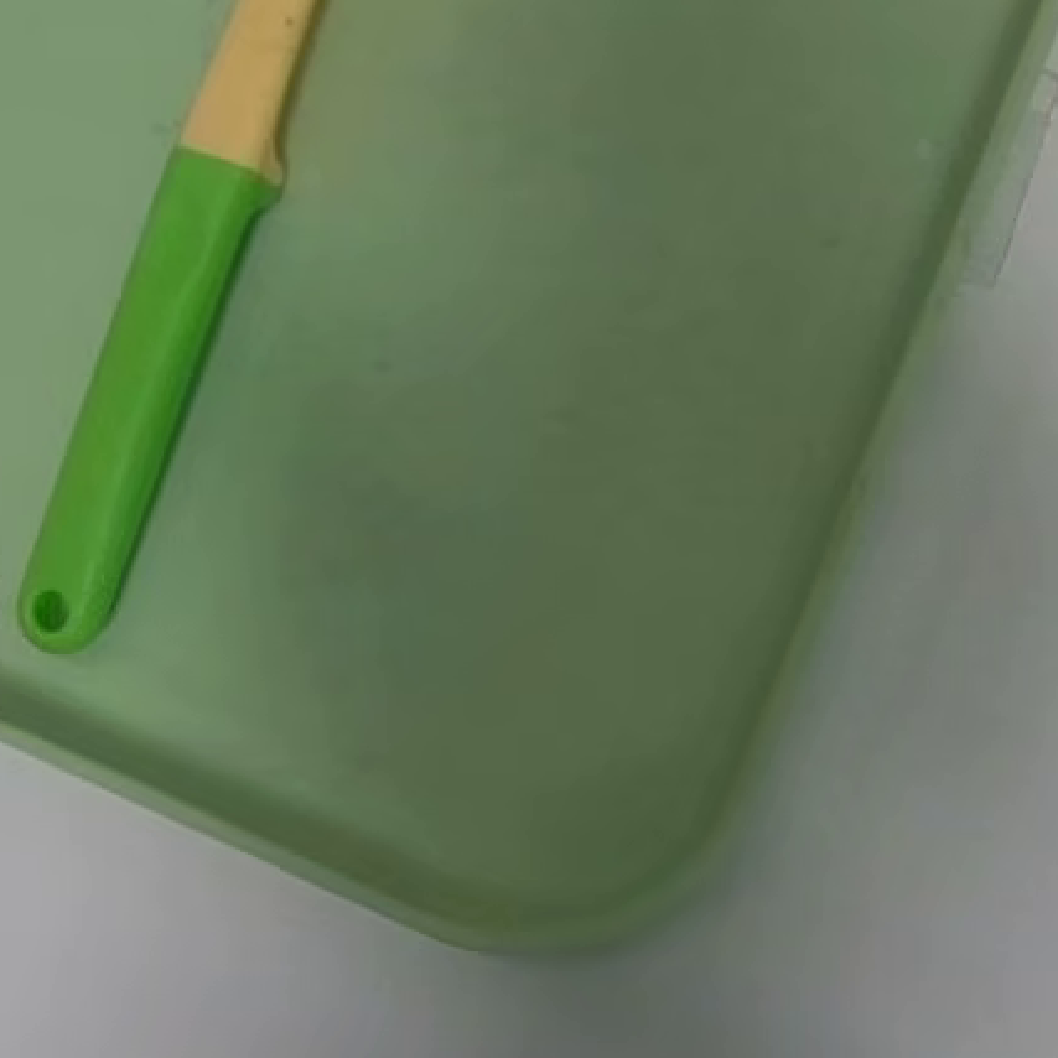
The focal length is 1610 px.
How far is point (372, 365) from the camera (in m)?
0.24
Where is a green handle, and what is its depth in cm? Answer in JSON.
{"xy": [211, 196], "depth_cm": 23.5}
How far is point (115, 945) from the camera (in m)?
0.25
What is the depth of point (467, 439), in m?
0.24
